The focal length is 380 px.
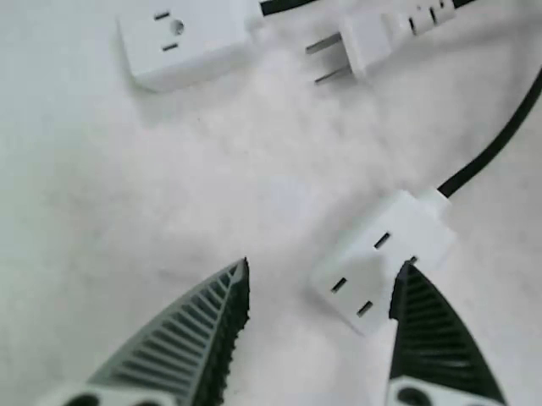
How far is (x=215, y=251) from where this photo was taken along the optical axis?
0.165 metres

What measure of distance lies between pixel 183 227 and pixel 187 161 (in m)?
0.029

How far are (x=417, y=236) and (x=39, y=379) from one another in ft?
0.612

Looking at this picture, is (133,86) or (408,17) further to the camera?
(133,86)

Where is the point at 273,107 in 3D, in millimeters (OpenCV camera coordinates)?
(1, -40, 159)

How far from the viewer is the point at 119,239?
0.175 meters

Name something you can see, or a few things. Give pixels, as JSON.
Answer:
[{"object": "black cord", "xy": [491, 151]}]

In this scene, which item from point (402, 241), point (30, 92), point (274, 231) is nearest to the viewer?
point (402, 241)

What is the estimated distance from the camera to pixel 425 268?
139mm

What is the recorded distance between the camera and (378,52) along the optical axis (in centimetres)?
14.3

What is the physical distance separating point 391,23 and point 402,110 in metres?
0.034

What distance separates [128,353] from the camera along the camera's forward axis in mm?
86

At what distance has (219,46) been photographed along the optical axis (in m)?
0.143

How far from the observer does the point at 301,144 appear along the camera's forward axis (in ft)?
0.515

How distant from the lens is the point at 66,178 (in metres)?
0.179

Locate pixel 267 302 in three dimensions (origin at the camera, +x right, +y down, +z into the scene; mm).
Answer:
(-2, 42, 161)

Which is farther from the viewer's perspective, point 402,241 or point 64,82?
point 64,82

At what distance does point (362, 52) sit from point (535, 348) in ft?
0.416
